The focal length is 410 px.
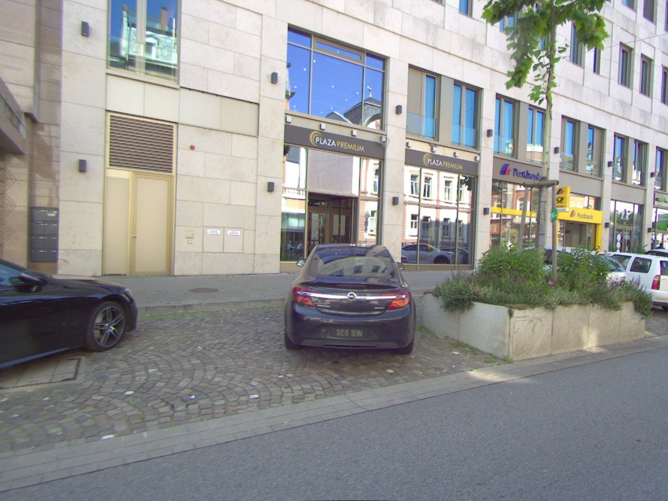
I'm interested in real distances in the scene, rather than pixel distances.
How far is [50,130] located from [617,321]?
13.7 metres

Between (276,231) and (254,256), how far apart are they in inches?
41.4

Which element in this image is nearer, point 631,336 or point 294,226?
point 631,336

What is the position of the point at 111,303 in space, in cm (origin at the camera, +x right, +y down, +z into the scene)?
(-308, 71, 587)

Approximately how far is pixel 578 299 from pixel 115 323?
23.1 feet

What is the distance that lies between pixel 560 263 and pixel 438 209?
40888mm

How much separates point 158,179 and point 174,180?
417 millimetres

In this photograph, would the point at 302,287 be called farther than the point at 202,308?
No

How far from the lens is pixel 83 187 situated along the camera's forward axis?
1088 cm

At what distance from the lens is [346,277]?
506 centimetres

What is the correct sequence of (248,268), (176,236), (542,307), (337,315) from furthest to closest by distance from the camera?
1. (248,268)
2. (176,236)
3. (542,307)
4. (337,315)

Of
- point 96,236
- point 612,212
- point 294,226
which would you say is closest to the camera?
point 96,236

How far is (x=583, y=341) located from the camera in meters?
6.63

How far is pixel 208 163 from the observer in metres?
12.4

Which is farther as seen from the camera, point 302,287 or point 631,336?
point 631,336

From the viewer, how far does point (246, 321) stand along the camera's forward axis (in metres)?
7.33

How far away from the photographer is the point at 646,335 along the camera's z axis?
24.6 ft

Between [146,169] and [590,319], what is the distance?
1125 cm

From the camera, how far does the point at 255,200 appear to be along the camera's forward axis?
13.0m

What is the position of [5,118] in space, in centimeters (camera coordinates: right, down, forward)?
(-654, -253, 857)

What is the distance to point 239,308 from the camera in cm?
843

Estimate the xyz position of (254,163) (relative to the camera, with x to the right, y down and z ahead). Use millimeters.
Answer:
(-2477, -2616, 12972)

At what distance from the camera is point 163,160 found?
39.1 feet
